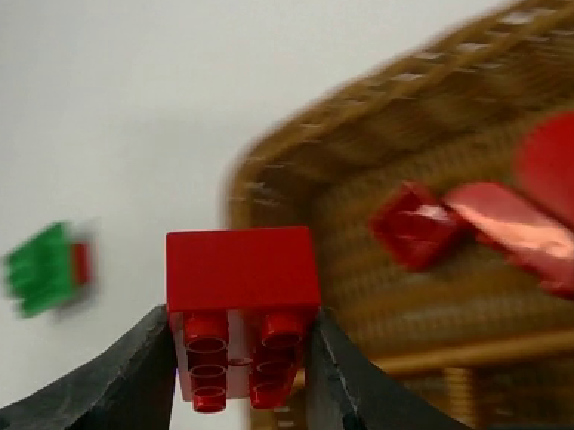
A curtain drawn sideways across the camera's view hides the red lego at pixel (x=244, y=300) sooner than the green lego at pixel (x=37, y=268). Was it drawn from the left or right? right
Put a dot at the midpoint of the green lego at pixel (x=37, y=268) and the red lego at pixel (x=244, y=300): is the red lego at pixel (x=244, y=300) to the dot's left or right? right
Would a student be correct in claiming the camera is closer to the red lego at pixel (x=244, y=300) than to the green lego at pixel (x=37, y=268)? yes
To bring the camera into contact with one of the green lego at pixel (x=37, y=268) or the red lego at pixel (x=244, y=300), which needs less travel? the red lego
